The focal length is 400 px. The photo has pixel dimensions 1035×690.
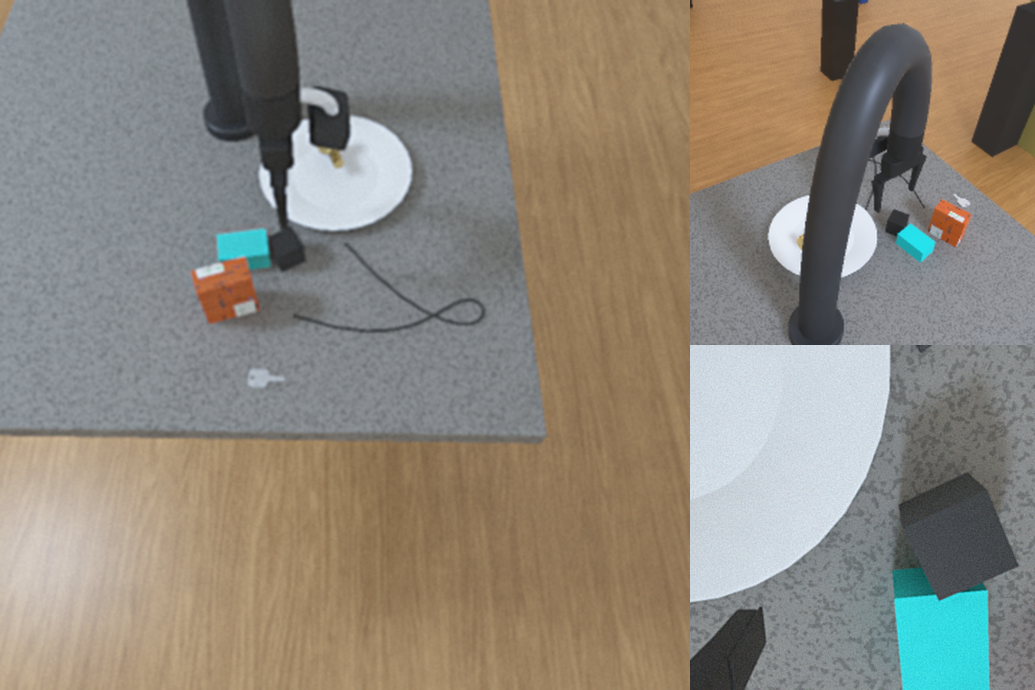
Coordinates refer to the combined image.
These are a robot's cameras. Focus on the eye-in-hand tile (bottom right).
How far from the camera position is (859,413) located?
166mm

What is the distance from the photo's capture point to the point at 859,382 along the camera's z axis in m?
0.16

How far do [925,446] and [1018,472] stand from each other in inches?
1.78

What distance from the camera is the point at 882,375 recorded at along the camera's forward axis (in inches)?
6.27

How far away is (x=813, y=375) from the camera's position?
167 mm

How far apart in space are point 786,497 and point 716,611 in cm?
7.7

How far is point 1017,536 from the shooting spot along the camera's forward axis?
19.4 centimetres

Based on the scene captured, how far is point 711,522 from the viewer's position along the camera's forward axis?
7.40 inches

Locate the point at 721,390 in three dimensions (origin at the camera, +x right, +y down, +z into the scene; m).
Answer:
(-0.059, -0.054, 0.175)

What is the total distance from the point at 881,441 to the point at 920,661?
10.1 cm

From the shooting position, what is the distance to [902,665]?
0.600 ft

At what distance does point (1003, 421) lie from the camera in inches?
7.01

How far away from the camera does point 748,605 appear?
21.0 cm

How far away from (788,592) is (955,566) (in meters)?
0.09

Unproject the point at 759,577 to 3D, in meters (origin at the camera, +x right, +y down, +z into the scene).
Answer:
(-0.047, 0.027, 0.187)

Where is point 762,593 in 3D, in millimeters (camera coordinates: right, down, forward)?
(-50, 38, 208)
